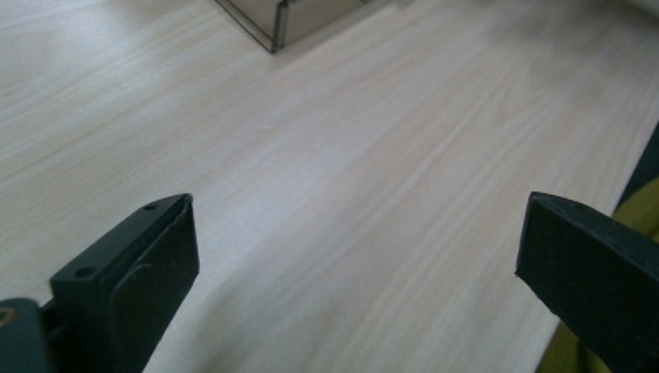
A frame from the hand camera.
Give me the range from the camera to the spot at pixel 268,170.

Maybe 15.4 cm.

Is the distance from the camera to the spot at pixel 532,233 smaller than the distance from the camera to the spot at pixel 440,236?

yes

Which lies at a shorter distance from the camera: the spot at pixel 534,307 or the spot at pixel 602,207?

The spot at pixel 534,307, I think.

